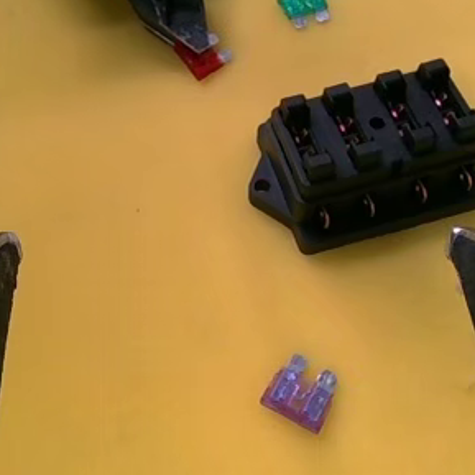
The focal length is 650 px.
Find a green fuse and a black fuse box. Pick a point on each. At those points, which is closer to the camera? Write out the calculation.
Green fuse: at (304, 2), depth ≈ 26.8 cm
Black fuse box: at (378, 158), depth ≈ 19.3 cm
Comparison: 19.3 < 26.8
Closer: black fuse box
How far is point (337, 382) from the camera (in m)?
0.19
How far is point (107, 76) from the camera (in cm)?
26.2
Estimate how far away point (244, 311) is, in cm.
20.5
